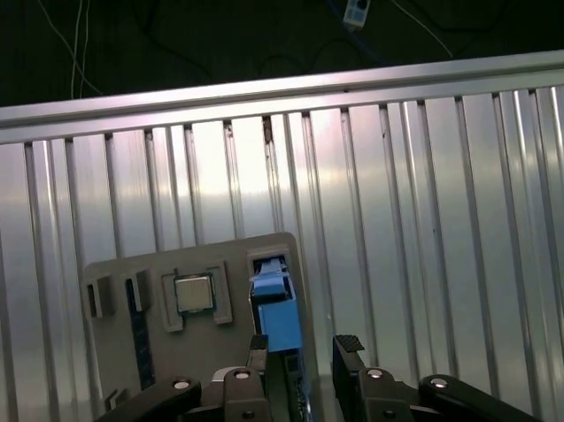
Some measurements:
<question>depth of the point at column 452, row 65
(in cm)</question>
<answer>36.3 cm</answer>
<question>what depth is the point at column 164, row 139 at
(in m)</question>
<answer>0.354 m</answer>
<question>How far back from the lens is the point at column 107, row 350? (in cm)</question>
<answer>33.4 cm</answer>
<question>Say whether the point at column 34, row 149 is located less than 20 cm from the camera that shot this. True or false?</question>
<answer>False</answer>
